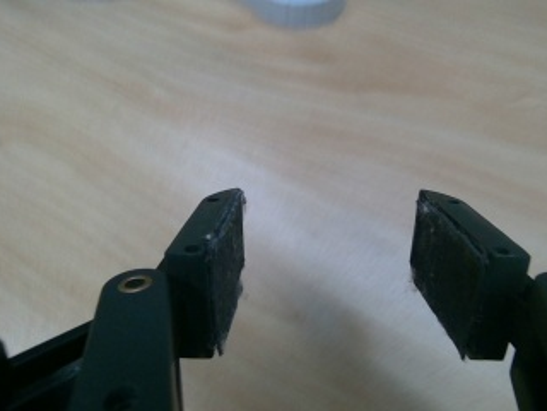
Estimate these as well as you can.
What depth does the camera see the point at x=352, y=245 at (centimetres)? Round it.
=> 15 cm
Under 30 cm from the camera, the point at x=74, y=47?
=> yes
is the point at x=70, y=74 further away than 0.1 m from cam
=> yes
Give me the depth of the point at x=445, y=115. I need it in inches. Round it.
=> 7 in
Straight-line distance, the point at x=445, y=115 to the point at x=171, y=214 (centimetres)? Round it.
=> 14 cm
